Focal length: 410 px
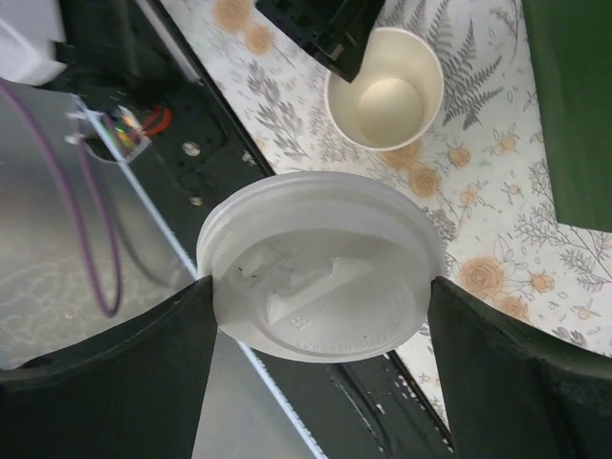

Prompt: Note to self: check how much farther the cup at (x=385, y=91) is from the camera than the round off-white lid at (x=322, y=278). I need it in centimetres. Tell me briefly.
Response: by 22.9 cm

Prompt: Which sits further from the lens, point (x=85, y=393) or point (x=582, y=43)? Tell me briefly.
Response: That would be point (x=582, y=43).

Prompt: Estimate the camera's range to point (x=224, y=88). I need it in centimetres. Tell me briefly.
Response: That's 42.6 cm.

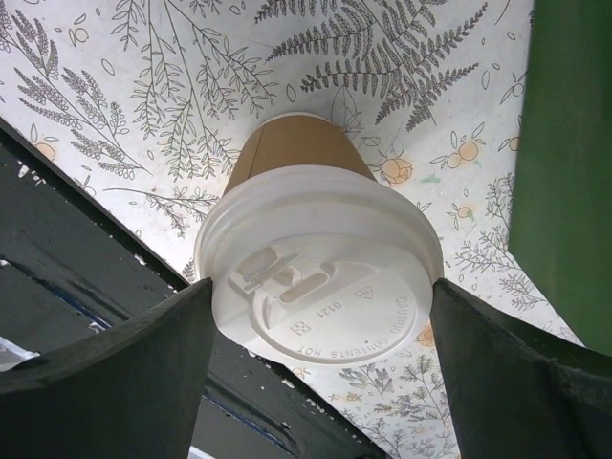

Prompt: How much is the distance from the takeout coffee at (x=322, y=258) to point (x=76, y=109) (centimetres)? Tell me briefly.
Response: Looks like 16.4 cm.

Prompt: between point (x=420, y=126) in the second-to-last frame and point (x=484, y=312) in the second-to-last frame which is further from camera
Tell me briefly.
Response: Point (x=420, y=126) in the second-to-last frame, it's more distant.

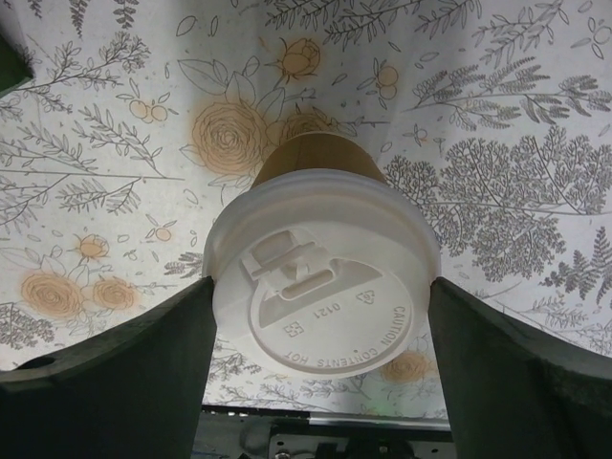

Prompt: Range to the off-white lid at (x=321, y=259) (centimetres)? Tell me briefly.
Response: Looks like 12.9 cm.

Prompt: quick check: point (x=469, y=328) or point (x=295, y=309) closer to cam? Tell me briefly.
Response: Point (x=469, y=328) is closer.

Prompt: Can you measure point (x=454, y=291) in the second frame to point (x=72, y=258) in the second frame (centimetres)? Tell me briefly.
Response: It's about 23.7 cm.

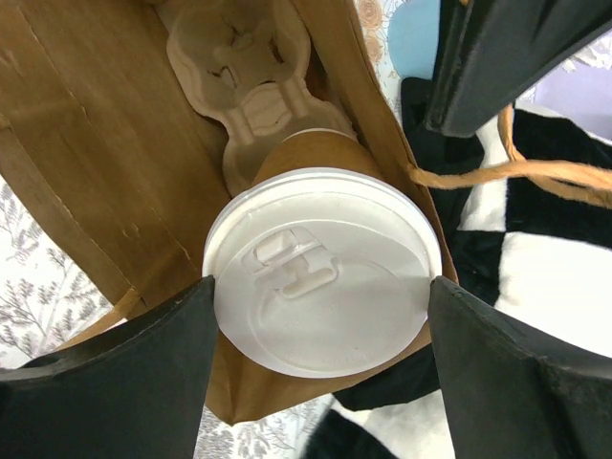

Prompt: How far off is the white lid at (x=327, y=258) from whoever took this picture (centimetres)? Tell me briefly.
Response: Estimated at 13.3 cm.

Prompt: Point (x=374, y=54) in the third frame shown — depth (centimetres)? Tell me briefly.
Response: That's 20.2 cm.

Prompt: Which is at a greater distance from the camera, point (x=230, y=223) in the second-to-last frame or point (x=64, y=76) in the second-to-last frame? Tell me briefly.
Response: Point (x=64, y=76) in the second-to-last frame sits farther back.

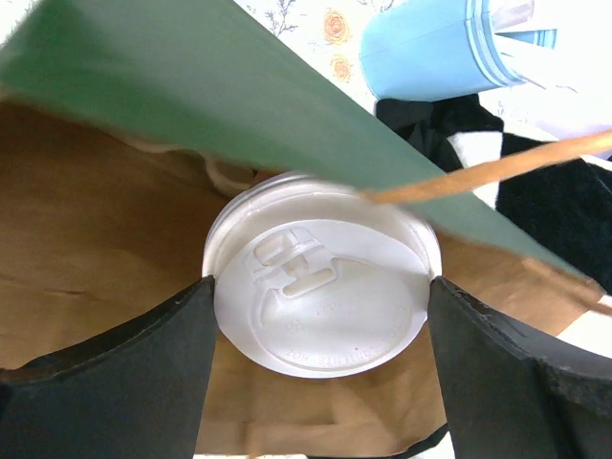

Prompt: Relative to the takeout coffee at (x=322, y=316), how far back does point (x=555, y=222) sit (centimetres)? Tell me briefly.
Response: Around 24.1 cm deeper.

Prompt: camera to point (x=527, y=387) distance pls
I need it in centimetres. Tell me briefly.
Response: Approximately 7.1 cm.

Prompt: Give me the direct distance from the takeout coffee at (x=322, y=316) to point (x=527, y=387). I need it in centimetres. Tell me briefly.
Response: Roughly 7.8 cm.

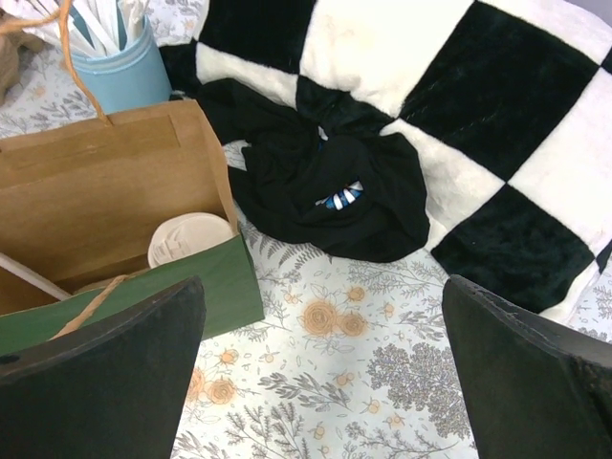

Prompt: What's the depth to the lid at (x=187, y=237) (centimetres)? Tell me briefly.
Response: 41.0 cm or so.

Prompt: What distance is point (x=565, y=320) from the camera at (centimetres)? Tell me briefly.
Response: I'd estimate 47.8 cm.

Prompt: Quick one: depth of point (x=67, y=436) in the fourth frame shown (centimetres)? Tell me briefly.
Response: Roughly 6.3 cm.

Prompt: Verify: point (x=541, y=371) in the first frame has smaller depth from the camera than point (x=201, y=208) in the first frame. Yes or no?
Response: Yes.

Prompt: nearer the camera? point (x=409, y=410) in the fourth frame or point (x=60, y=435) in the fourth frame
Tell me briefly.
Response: I'd say point (x=60, y=435) in the fourth frame.

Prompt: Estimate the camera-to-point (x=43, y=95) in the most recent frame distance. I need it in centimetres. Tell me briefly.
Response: Depth: 61.8 cm.

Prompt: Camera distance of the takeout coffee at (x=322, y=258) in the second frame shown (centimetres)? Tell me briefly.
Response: Maybe 13.1 cm.

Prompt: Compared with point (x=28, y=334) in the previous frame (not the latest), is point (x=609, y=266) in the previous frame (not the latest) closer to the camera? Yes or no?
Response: No.

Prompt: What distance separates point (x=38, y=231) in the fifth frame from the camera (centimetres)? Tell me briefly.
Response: 16.9 cm.

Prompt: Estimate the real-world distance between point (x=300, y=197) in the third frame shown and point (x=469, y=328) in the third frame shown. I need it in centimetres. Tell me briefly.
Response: About 6.1 cm apart.

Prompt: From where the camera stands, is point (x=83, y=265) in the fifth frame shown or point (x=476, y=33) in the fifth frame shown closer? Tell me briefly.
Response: Going with point (x=83, y=265) in the fifth frame shown.

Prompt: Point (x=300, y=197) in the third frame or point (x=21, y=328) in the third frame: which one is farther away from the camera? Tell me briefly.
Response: I'd go with point (x=21, y=328) in the third frame.

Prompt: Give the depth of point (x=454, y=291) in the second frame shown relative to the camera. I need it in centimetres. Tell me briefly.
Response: Maybe 12.3 cm.

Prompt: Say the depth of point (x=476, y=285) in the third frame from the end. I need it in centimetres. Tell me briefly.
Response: About 43.7 cm from the camera.

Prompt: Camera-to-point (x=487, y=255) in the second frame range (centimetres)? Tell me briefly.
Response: It's 28.8 cm away.

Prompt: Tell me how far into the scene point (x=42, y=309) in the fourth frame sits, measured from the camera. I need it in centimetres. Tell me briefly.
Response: Point (x=42, y=309) in the fourth frame sits about 32.8 cm away.

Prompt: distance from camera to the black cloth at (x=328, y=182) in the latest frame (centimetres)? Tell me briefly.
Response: Roughly 47.4 cm from the viewpoint.

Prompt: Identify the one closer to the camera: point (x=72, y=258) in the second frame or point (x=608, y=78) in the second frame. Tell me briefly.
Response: Pretty sure it's point (x=608, y=78) in the second frame.

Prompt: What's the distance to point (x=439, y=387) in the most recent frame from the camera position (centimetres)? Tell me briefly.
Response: That's 48.5 cm.

